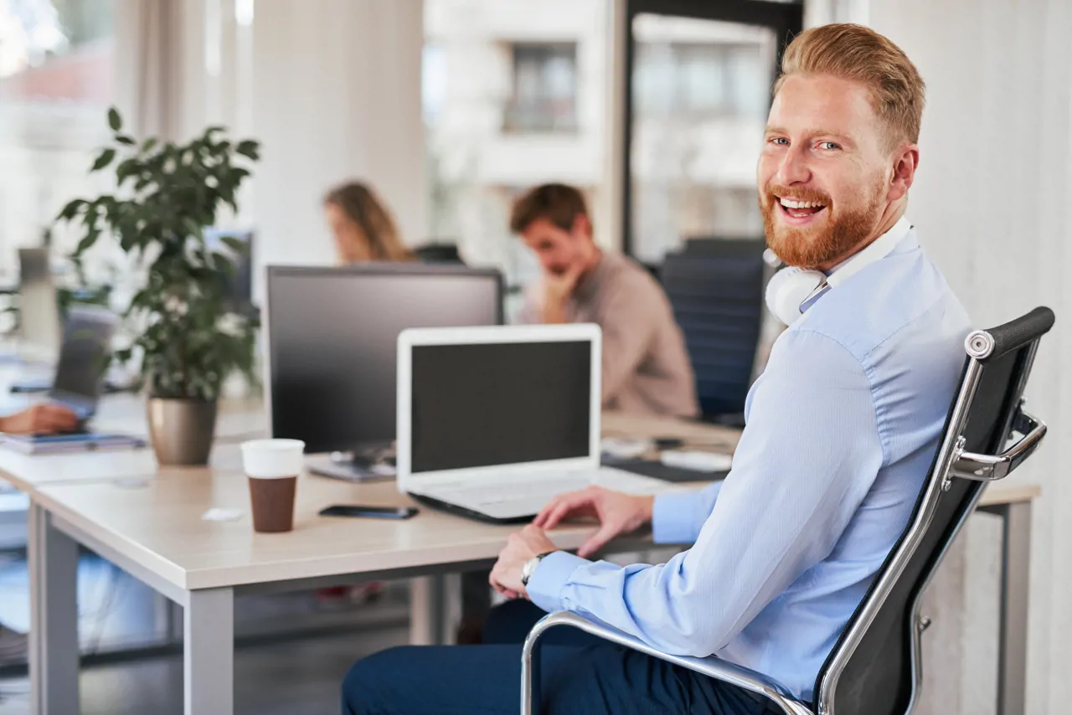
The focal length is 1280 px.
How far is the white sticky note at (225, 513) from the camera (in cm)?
203.1
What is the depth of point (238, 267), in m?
4.664
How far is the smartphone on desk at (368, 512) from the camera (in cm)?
207.6
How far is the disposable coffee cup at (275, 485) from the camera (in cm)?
191.4
